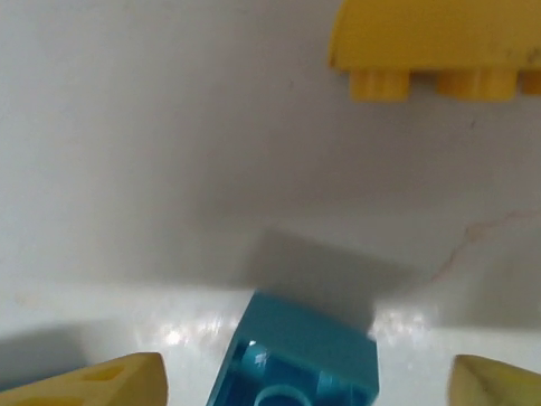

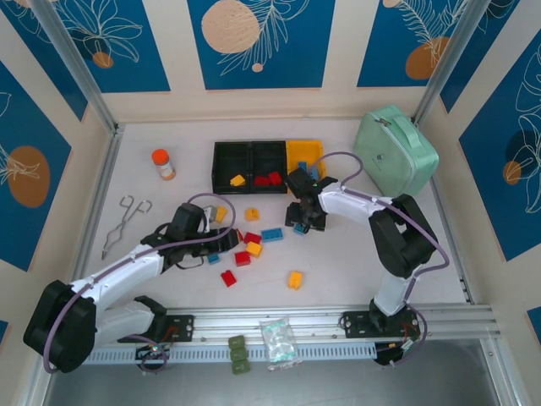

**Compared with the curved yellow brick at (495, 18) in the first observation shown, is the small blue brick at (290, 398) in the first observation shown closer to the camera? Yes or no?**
No

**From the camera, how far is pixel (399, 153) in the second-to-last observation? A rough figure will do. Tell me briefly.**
Maybe 9 centimeters.

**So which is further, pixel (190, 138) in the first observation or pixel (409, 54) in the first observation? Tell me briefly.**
pixel (190, 138) in the first observation

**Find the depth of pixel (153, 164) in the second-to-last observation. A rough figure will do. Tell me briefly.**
11 centimeters, roughly.

